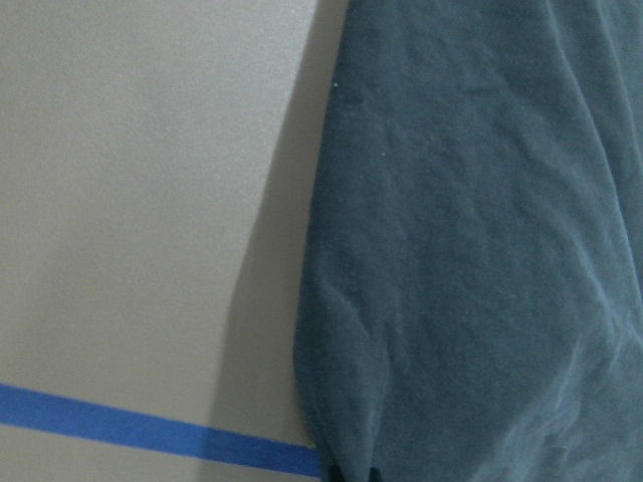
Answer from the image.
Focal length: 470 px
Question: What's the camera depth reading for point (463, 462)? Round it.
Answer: 0.17 metres

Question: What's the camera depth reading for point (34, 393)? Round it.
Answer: 0.12 metres

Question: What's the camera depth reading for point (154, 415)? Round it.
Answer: 0.14 metres

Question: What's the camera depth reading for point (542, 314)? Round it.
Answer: 0.19 metres

